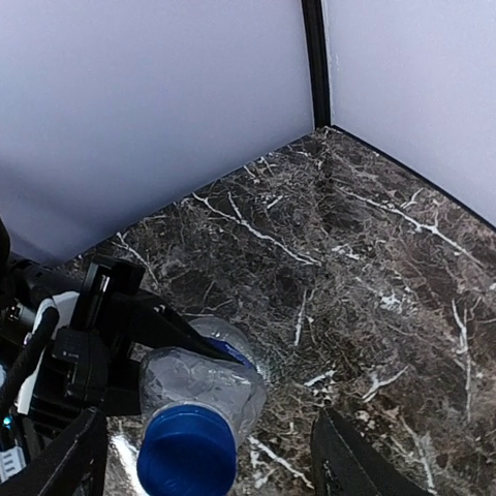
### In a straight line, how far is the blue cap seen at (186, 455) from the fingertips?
11 millimeters

